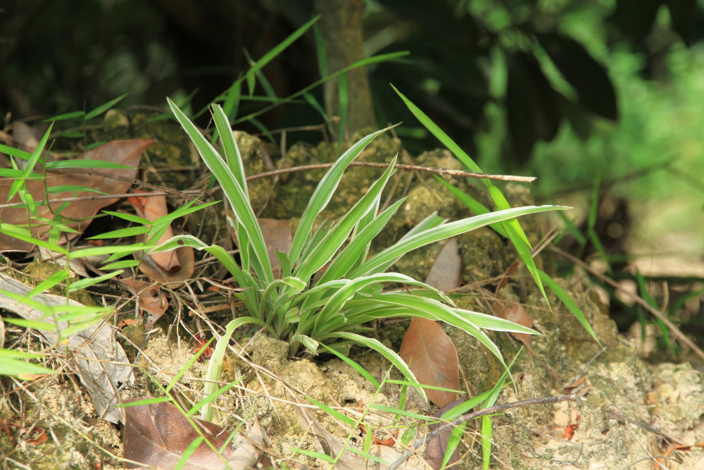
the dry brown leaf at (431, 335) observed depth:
0.50m
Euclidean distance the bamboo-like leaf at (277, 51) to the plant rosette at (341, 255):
0.22m
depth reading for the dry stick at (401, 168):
0.52m
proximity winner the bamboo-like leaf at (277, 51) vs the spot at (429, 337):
The spot at (429, 337)
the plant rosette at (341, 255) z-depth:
0.49m
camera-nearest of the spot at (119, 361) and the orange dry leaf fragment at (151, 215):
The spot at (119, 361)
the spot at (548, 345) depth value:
0.58m
